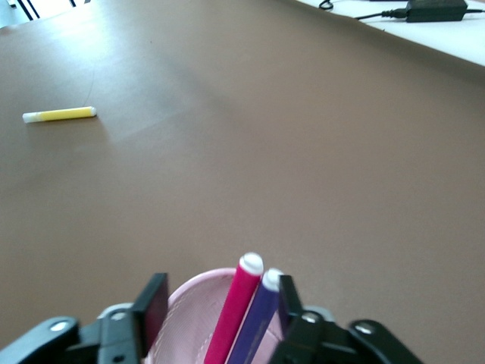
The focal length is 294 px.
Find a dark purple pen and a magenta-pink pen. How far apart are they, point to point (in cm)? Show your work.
Dark purple pen: pixel (254, 317), depth: about 17.0 cm
Magenta-pink pen: pixel (233, 311), depth: about 17.4 cm
Gap in the image plane: about 1.3 cm
Depth gap = 17.4 - 17.0 = 0.4 cm
Total distance = sqrt(gap in the image plane^2 + depth gap^2) = sqrt(1.3^2 + 0.4^2) = 1.4 cm
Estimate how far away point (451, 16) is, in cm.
60.1
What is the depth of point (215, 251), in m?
0.313
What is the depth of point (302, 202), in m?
0.343
